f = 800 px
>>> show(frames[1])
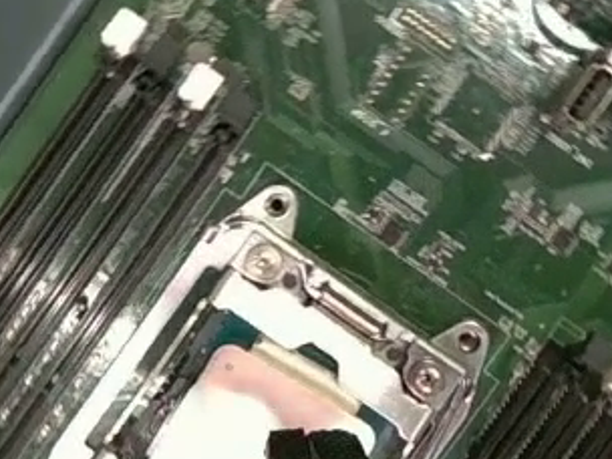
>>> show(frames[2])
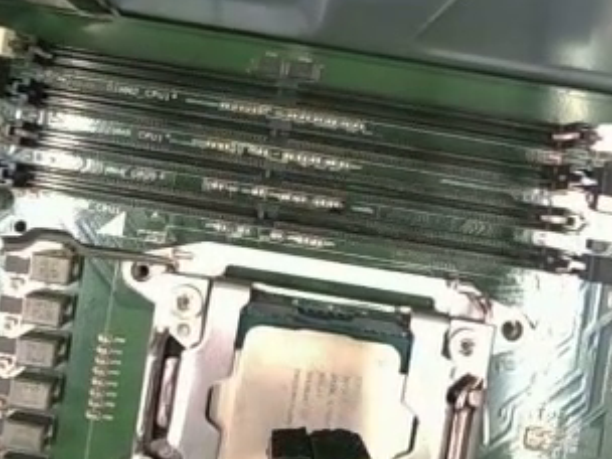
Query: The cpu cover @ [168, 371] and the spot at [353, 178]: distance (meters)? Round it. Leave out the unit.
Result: 0.07
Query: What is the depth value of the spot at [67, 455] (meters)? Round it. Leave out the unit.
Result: 0.20
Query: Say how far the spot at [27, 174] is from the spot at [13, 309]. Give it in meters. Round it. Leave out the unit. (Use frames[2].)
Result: 0.03
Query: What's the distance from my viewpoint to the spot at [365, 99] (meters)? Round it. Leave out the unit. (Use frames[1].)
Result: 0.19
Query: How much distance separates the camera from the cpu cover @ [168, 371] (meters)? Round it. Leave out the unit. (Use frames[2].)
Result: 0.20
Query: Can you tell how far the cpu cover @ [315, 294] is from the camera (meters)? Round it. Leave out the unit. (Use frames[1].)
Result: 0.19
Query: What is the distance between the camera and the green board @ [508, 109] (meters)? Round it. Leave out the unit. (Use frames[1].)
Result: 0.19
